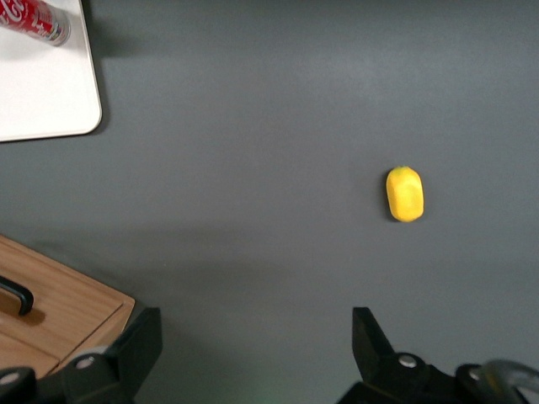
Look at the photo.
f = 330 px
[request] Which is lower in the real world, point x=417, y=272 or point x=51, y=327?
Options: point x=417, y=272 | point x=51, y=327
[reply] point x=417, y=272
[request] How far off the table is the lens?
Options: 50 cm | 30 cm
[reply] 50 cm
